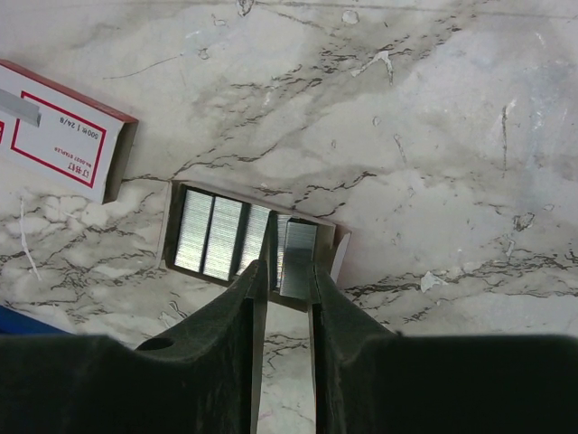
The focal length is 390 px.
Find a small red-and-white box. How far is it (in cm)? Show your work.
Location: (60, 133)
Edges: (31, 169), (68, 88)
Apparent span = sqrt((68 - 31)**2 + (169 - 88)**2) = 89 px
Real span ~ 4.0 cm
Distance from the camera = focal length * real span / apparent span = 390 * 4.0 / 89 = 17.5 cm
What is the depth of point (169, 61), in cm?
16.2
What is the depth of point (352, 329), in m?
0.082
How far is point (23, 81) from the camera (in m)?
0.164
